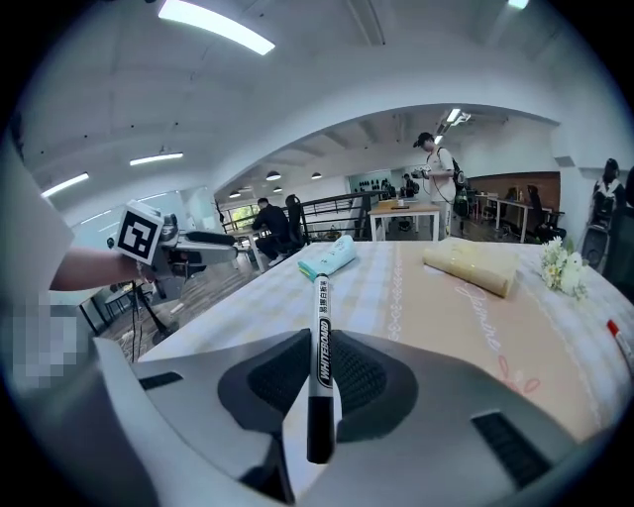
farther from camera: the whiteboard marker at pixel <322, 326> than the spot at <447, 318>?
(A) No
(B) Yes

(A)

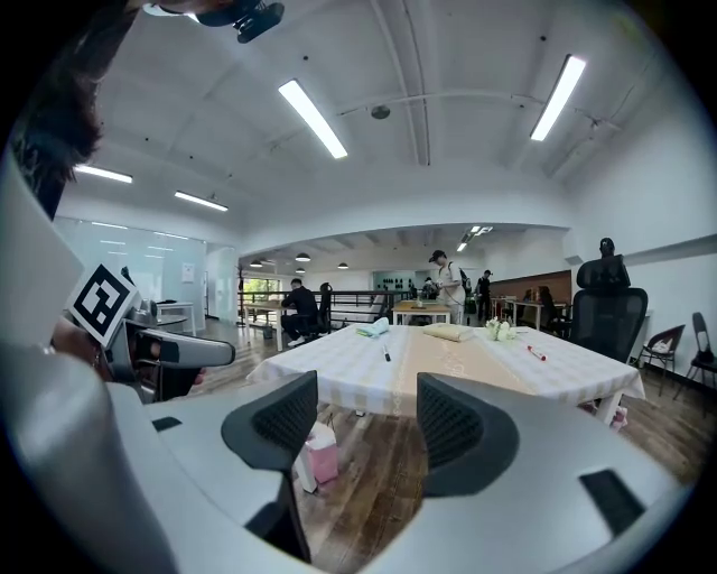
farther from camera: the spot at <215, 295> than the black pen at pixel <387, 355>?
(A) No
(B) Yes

(B)

